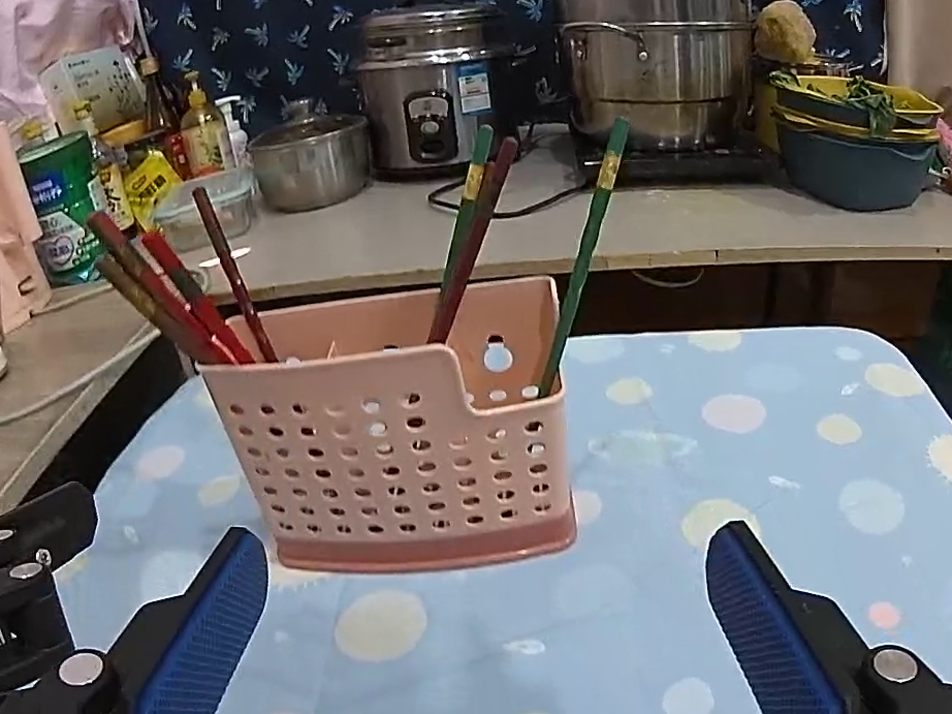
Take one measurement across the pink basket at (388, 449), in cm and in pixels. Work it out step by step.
Real size ≈ 15.9 cm
Edge pixels: (374, 297), (410, 570)
Size in pixels = sqrt((410 - 374)^2 + (570 - 297)^2) = 275 px
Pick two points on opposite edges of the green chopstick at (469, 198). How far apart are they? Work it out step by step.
Real size ≈ 8.3 cm
Edge pixels: (449, 281), (488, 124)
Size in pixels = sqrt((488 - 449)^2 + (281 - 124)^2) = 162 px
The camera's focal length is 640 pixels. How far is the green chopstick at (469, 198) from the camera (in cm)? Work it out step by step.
Depth = focal length * real size / size in pixels = 640 * 8.3 / 162 = 32.8 cm
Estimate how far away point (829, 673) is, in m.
0.064
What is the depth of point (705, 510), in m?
0.366
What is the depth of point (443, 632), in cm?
31.9
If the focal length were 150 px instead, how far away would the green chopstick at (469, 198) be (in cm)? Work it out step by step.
Depth = focal length * real size / size in pixels = 150 * 8.3 / 162 = 7.7 cm
